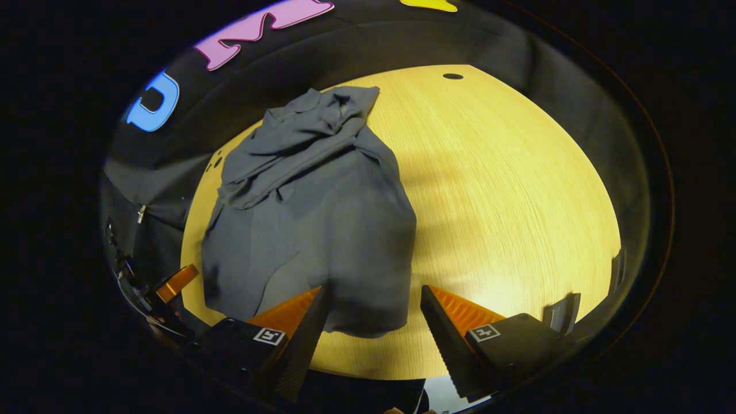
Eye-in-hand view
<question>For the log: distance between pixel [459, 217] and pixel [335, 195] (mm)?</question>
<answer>Approx. 159 mm.</answer>
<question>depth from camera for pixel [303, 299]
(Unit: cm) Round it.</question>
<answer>Approx. 12 cm.</answer>
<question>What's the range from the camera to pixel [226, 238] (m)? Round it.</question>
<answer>Approx. 0.29 m.</answer>
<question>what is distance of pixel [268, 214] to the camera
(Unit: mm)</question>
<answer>Approx. 275 mm.</answer>
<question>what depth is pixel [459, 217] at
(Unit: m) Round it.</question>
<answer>Approx. 0.19 m.</answer>
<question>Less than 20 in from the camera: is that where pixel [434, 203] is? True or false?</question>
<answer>True.</answer>
